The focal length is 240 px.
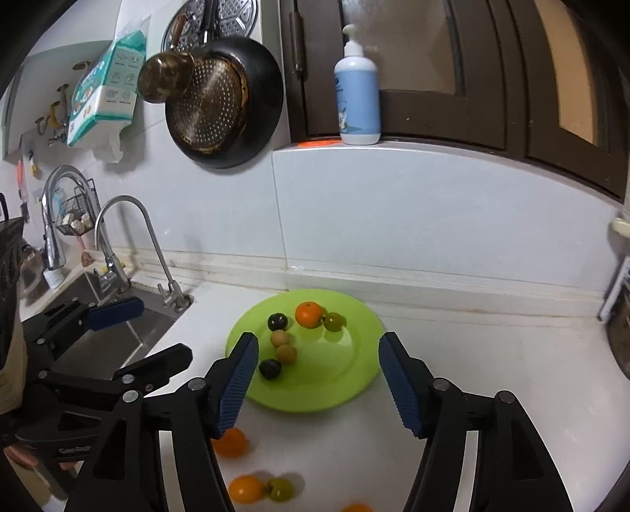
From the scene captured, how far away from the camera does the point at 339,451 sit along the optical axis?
204 millimetres

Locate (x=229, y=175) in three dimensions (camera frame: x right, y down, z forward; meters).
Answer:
(-0.149, -0.159, 0.364)

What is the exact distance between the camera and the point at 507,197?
0.842ft

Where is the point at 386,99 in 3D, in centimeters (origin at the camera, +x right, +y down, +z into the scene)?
(10.6, -26.5, 29.6)

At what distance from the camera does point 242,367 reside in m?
0.093

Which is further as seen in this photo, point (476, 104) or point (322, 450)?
point (476, 104)

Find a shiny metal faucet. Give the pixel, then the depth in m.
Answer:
(153,235), 0.363 m

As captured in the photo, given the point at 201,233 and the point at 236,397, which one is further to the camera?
the point at 201,233

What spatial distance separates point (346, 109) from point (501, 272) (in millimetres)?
348

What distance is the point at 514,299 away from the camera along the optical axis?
318 mm

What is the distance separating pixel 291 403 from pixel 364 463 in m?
0.106

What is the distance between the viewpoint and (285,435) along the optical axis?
223 millimetres

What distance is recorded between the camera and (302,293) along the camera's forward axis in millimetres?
408

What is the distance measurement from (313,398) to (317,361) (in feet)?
0.204

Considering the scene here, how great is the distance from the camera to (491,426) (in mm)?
52

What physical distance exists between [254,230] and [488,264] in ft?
1.307

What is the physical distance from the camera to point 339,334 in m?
0.341

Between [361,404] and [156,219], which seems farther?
[156,219]
